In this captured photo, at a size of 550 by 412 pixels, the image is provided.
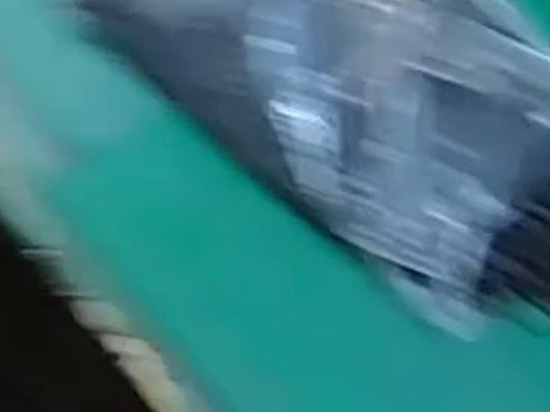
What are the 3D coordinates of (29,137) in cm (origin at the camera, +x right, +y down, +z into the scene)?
(-15.4, -4.3, 65.2)

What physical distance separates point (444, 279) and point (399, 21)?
0.14 metres

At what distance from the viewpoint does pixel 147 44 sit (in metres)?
0.63

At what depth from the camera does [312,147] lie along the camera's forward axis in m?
0.58

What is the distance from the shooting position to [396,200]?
0.57 metres

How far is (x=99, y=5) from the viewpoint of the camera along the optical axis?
632mm

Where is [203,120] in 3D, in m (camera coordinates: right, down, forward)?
(-0.042, -0.050, 0.621)

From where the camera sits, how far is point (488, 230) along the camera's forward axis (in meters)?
0.58

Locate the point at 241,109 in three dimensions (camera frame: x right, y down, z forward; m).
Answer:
(-0.019, -0.055, 0.602)

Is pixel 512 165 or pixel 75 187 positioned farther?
pixel 75 187

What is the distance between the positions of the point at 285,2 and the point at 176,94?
9.0cm

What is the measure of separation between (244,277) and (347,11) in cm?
16.2

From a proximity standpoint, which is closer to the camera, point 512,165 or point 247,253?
point 512,165

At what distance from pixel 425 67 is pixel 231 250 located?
0.15m

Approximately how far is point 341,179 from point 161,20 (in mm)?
146

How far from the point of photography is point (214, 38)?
60.5cm

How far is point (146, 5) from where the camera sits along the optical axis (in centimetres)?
62.2

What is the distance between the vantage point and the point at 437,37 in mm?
571

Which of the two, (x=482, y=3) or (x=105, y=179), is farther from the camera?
(x=105, y=179)

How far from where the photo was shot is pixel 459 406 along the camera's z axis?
585mm

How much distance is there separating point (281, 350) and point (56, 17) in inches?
9.59
